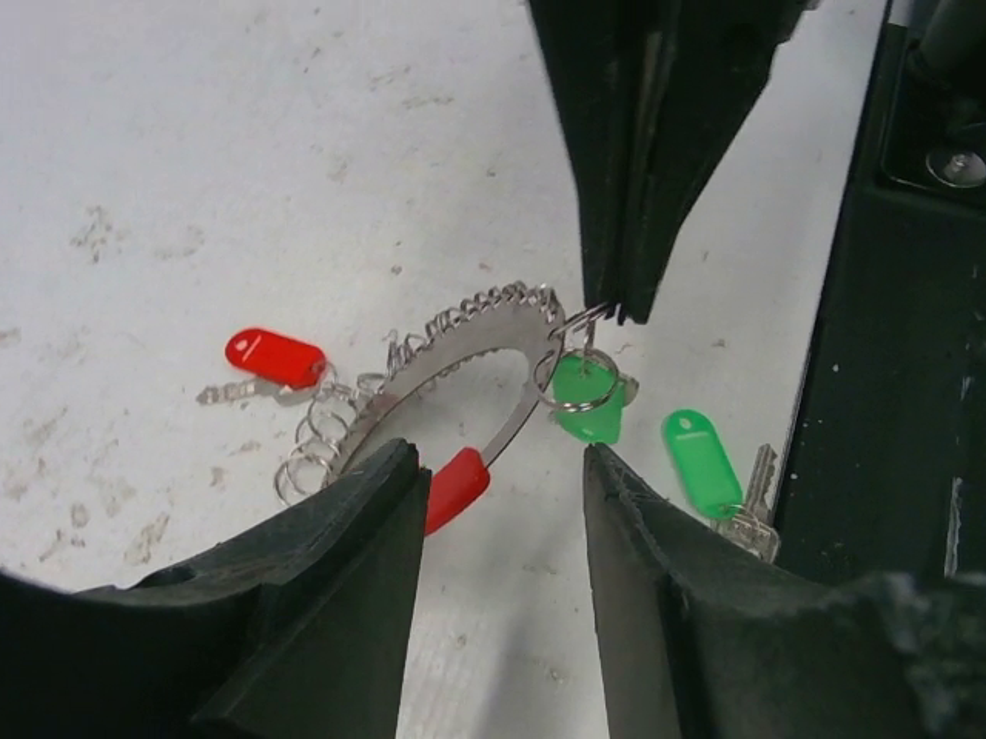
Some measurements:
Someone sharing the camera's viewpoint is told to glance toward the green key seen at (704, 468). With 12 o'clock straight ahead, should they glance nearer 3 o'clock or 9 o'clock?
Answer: 3 o'clock
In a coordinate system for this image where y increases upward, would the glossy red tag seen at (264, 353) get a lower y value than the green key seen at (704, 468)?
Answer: no
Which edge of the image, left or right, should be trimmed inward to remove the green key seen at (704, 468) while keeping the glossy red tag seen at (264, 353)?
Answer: right
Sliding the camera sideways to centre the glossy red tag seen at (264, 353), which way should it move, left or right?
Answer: left
